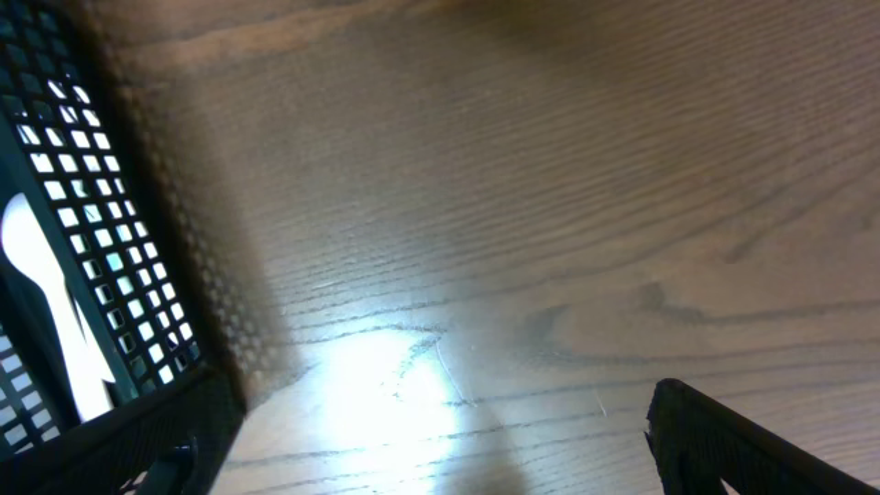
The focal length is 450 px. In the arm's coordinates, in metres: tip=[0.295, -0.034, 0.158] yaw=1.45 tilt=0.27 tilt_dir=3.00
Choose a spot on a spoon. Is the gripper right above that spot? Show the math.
Spoon: at (29, 253)
Going straight down, the gripper lands at: (435, 259)
Offset right in the image ≈ -0.235 m
Offset up in the image ≈ 0.004 m
Image right, in the arm's axes = (cos(yaw), sin(yaw)) = (cos(1.45), sin(1.45)) = (0.121, 0.993)
Image up, in the arm's axes = (-sin(yaw), cos(yaw)) = (-0.993, 0.121)
Move = offset right × image right + offset up × image up = -0.235 × (0.121, 0.993) + 0.004 × (-0.993, 0.121) = (-0.032, -0.233) m
Goal = tip + move = (0.295, -0.034) + (-0.032, -0.233) = (0.263, -0.267) m
Length of the move = √((-0.032)² + (-0.233)²) = 0.235 m
Lined up (within 0.02 m)? 0.235 ≥ 0.02, so no
